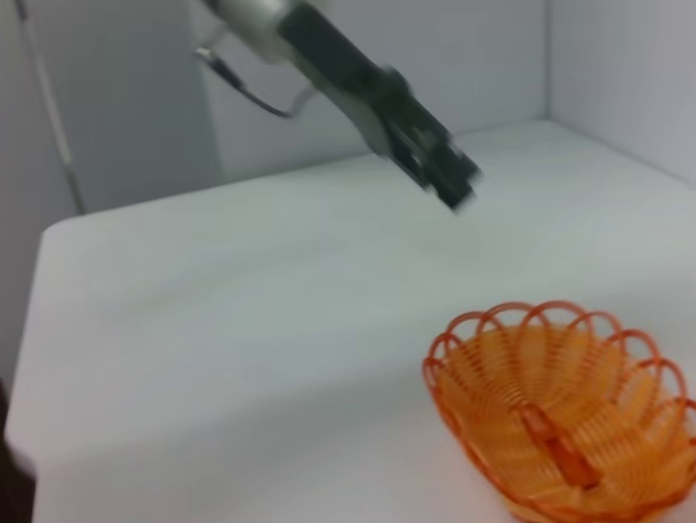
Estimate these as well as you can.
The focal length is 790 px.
Input: depth from camera for the spot at 489,180
In mm, please.
Output: 808 mm
Input: How far away from the viewer does the spot at 634,438 sit? In mm, please.
Output: 409 mm
Input: Looking at this photo, is the spot at 129,33 farther from the camera than the spot at 575,511? Yes or no?
Output: Yes
Input: How far is the spot at 71,261 from where the picture was taken? In mm, please.
Output: 769 mm
